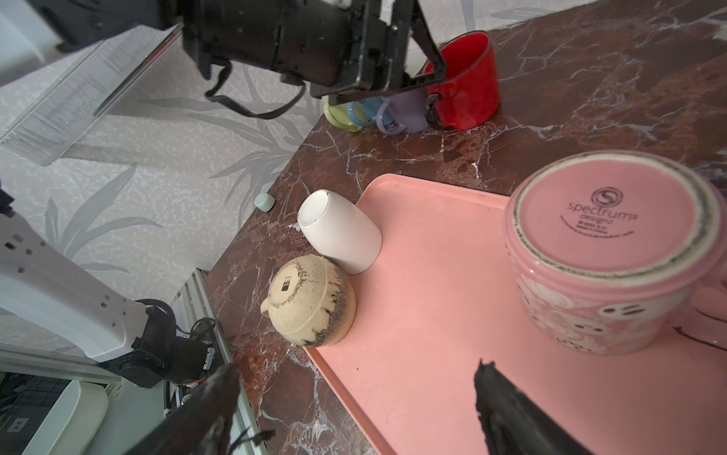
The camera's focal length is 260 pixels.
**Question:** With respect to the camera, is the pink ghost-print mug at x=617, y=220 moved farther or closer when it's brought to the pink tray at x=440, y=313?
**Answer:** Farther.

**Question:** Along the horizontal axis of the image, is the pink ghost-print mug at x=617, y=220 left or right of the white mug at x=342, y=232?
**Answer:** Right.

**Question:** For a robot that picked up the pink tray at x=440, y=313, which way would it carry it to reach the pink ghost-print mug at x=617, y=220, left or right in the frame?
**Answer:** Right.

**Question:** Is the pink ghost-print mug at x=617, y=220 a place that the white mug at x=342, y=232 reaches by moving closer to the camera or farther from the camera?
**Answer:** Closer.

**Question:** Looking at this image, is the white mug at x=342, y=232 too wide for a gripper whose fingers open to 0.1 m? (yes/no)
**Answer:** No.

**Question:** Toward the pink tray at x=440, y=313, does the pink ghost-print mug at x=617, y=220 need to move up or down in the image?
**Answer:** Down.

